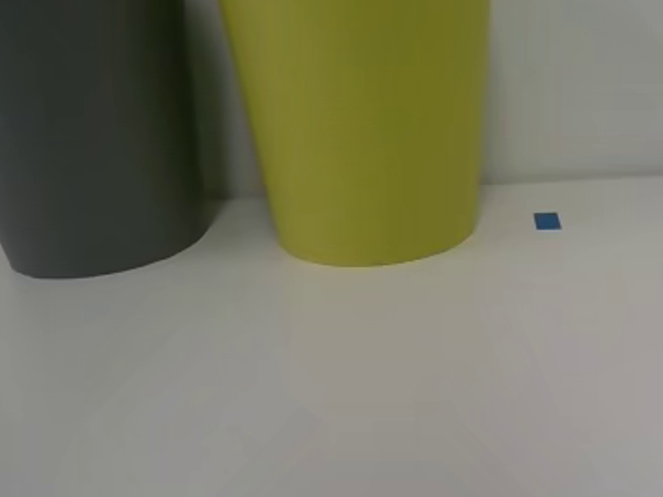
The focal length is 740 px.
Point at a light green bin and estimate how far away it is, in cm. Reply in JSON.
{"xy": [361, 79], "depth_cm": 45.9}
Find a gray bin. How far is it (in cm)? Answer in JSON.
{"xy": [81, 111], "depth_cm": 48.8}
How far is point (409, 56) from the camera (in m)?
0.458
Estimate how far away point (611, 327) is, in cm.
42.2
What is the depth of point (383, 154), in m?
0.485
